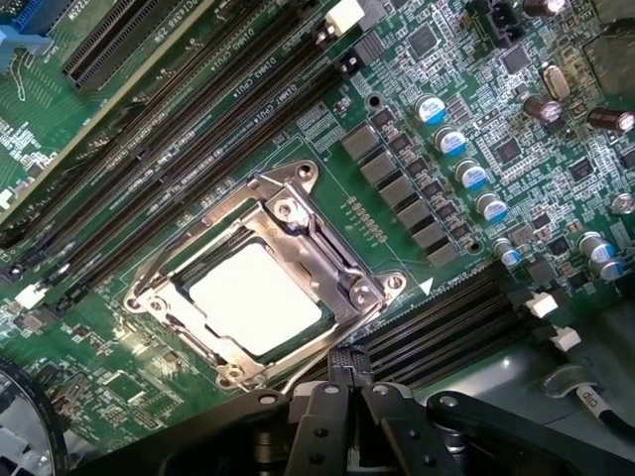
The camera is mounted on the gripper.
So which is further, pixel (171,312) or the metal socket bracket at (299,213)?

pixel (171,312)

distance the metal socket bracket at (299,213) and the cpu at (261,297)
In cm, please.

The distance is about 3.8cm.

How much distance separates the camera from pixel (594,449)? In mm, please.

Maybe 78mm.

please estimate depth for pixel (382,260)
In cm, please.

I'd say 15.0cm.

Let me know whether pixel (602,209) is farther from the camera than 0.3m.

no

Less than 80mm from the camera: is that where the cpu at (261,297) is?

no

